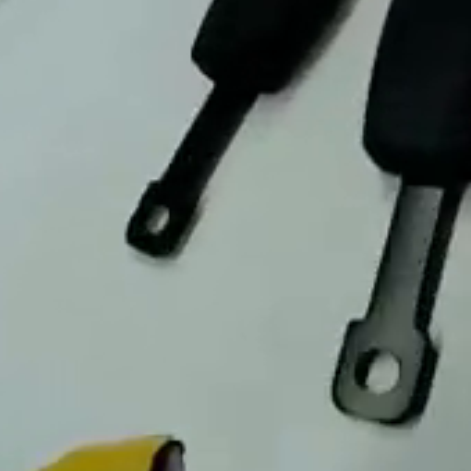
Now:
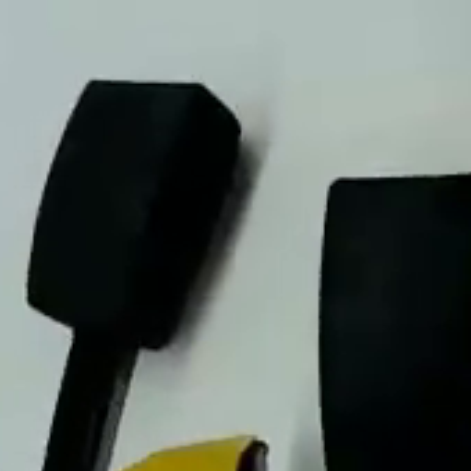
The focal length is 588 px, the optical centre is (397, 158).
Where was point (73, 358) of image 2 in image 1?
[209, 102]
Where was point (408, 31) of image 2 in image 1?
out of view
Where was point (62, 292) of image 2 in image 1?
[218, 49]
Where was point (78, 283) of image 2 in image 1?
[229, 45]
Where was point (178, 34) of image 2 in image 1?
out of view
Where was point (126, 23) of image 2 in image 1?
out of view
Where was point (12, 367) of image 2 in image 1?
[157, 117]
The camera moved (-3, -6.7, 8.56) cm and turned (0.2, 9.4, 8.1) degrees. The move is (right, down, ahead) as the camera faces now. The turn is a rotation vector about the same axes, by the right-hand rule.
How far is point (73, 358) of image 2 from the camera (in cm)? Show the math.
Match in image 1: (209, 102)
Lens distortion: too large to triangulate
Depth by eye ≈ 14.0 cm
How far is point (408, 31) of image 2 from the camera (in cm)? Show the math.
Match in image 1: out of view, so can't triangulate
Depth by eye ≈ 18.4 cm
